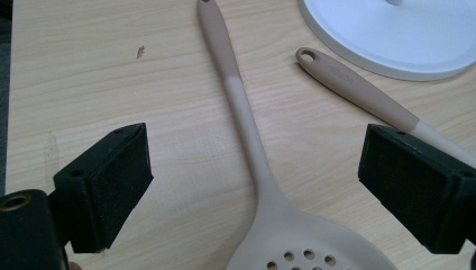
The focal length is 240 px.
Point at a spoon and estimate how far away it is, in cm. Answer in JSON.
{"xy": [293, 241], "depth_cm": 16.3}
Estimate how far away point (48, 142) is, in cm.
18.7
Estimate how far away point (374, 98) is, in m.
0.21
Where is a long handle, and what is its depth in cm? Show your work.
Location: (336, 75)
Edges: (380, 117), (392, 99)
Span in pixels = sqrt((392 - 380)^2 + (117 - 99)^2) = 22 px
Real span: about 1.8 cm
Distance = focal length * real span / span in pixels = 240 * 1.8 / 22 = 19.6 cm
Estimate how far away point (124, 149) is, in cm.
7.9
